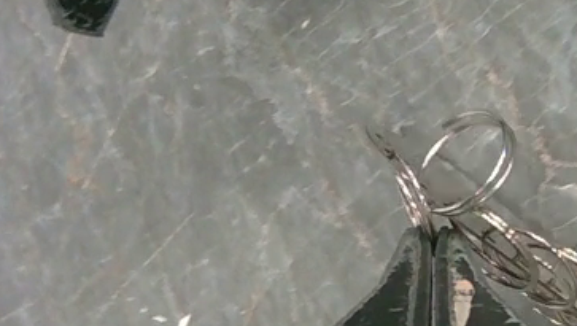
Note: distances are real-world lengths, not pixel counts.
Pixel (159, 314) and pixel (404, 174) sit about 0.154 m from each other.
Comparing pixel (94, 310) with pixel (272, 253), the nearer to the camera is pixel (272, 253).
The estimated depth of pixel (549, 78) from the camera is 0.256 m.
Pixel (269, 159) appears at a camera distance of 0.342 m.
